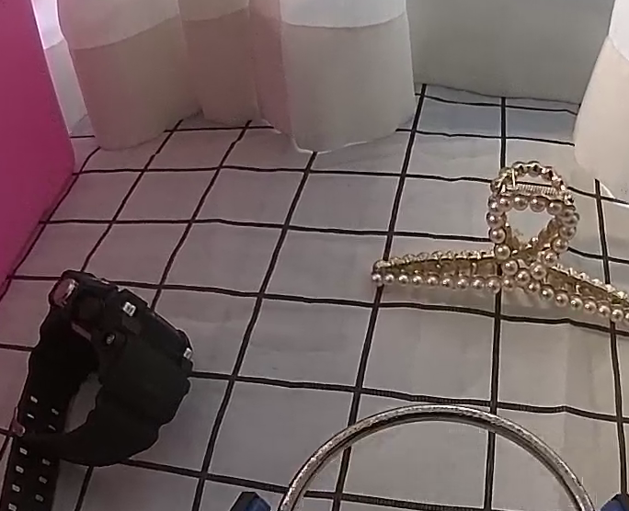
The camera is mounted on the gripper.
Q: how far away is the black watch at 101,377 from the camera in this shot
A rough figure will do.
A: The depth of the black watch at 101,377 is 158 millimetres.
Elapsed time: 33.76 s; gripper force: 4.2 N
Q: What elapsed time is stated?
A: 33.76 s
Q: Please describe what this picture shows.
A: The picture shows a black wristwatch, a pearl-studded hair claw clip and a curved silver band on a white surface with a black grid pattern, with white curtain-like fabric behind them and a bright pink object at the left.
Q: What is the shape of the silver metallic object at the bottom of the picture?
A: The visible part of the silver object forms a curved arch, like part of a ring.
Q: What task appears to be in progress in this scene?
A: The gripper appears to be handling or approaching a silver, bangle-like object.
